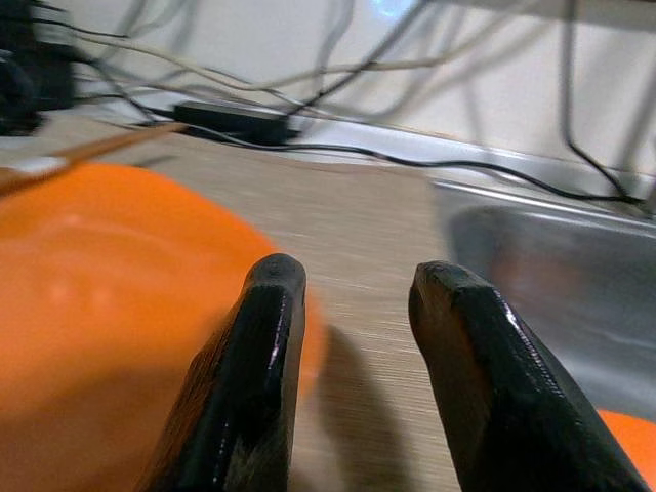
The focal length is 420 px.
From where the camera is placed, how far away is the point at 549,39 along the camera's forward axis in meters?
0.433

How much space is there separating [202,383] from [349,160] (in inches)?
16.64

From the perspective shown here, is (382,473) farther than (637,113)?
No

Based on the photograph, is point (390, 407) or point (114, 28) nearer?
point (390, 407)

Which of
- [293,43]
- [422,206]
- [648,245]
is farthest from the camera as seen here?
[293,43]

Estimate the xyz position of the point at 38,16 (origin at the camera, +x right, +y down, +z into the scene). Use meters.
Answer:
(-0.316, -0.247, 0.449)

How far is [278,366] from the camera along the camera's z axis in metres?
0.062

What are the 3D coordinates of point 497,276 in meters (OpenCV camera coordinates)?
(0.173, 0.035, 0.414)

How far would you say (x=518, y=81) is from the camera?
1.493 feet

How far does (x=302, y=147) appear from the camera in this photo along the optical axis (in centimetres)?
46.6

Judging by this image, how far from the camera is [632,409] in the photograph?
420 mm

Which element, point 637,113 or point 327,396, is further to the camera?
point 637,113

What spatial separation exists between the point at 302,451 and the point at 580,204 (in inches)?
18.31

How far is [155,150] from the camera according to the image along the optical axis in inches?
14.51

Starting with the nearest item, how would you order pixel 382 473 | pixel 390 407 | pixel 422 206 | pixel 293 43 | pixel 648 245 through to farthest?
pixel 382 473
pixel 390 407
pixel 422 206
pixel 648 245
pixel 293 43

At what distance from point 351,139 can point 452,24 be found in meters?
0.165

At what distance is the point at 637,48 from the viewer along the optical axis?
1.386 ft

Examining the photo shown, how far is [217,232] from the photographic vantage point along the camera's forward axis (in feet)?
0.674

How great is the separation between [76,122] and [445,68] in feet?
1.262

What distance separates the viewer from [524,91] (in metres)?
0.458

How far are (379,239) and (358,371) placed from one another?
0.127 metres

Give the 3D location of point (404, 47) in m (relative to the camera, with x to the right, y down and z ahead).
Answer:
(0.087, -0.218, 0.457)

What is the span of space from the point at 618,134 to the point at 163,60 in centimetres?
54.4
